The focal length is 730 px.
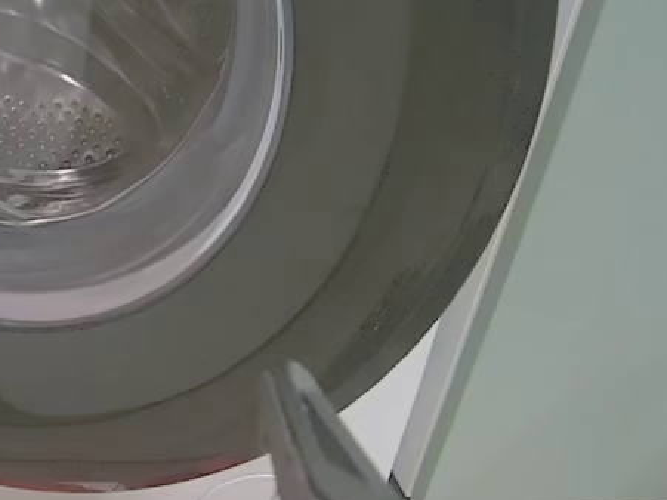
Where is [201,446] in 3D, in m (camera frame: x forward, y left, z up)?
(0.417, 0.075, -0.115)

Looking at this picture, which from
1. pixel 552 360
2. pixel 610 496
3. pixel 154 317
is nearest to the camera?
pixel 154 317

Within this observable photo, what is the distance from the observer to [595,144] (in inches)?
20.67

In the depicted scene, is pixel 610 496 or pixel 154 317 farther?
pixel 610 496

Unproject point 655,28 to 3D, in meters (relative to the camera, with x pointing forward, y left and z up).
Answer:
(0.494, -0.184, 0.130)

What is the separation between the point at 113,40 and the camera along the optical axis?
1.343ft

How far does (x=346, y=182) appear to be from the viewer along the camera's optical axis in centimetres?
41.4

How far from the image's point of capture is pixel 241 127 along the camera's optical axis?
1.396 ft

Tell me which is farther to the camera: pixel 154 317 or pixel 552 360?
pixel 552 360

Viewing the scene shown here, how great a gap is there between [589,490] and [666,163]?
0.33m

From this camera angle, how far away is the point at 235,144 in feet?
1.41

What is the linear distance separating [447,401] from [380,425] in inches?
2.54

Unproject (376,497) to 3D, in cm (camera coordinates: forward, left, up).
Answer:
(8.0, -0.4, -2.7)

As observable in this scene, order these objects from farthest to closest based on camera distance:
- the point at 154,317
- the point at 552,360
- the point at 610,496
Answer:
the point at 610,496, the point at 552,360, the point at 154,317

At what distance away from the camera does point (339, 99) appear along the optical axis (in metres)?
0.40

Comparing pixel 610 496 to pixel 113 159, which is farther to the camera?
pixel 610 496

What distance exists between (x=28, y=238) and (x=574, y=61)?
355 mm

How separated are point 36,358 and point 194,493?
0.22 m

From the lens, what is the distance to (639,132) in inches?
20.90

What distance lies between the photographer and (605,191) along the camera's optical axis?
547mm

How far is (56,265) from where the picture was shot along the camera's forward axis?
0.45 metres

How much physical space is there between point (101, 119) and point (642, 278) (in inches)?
16.09

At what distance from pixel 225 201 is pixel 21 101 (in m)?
0.14
